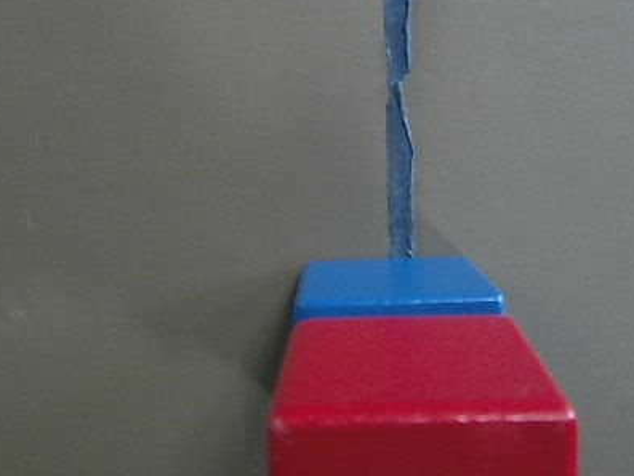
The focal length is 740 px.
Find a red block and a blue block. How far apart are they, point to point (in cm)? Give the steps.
Red block: at (421, 414), depth ≈ 12.3 cm
Blue block: at (397, 284), depth ≈ 18.9 cm
Offset across the image ≈ 0.8 cm
Depth offset = 18.9 − 12.3 = 6.6 cm
Straight-line distance = √(offset across the image² + depth offset²) = √(0.8² + 6.6²) = 6.6 cm
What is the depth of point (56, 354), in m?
0.219
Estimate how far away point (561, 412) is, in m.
0.124
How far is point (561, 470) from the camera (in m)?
0.123
